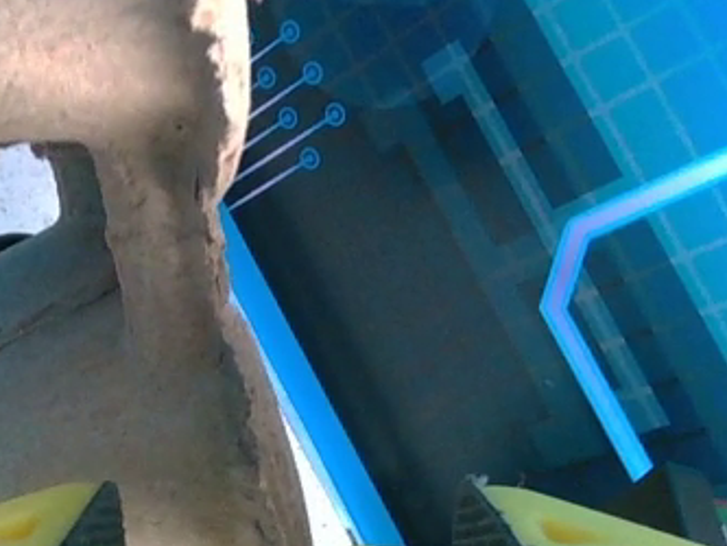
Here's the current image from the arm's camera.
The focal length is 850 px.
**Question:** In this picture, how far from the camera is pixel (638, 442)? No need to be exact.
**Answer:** Its depth is about 61 cm.

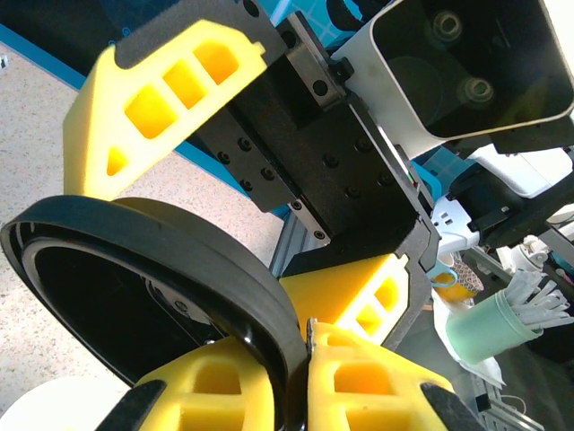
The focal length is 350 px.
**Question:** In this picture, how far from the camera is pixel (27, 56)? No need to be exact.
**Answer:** Its depth is about 67 cm.

